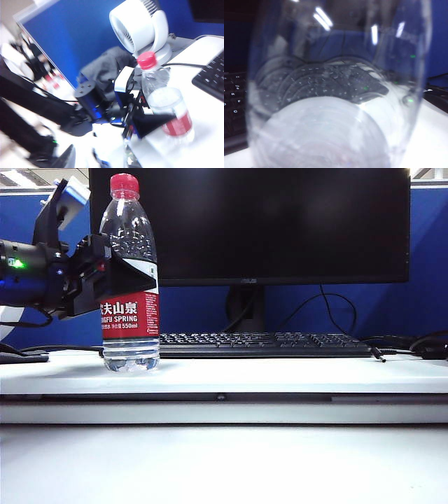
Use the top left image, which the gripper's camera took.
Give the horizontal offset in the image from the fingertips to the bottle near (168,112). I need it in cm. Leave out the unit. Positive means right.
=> +9.6
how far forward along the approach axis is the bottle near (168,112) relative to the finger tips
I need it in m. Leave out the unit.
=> 0.140
